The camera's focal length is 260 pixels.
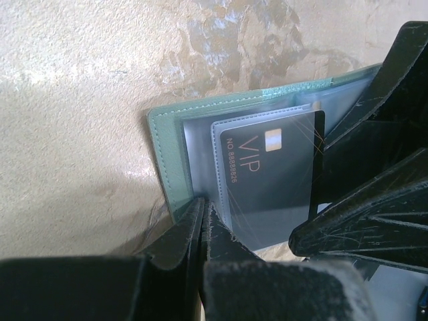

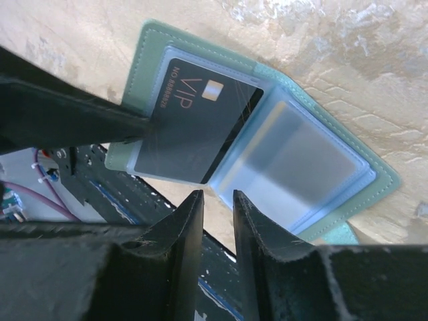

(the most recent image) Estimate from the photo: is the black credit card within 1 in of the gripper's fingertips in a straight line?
nope

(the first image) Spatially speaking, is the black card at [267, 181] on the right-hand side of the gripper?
yep

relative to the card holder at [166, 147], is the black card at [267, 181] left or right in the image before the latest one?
right

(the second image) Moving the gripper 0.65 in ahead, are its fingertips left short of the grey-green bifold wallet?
yep

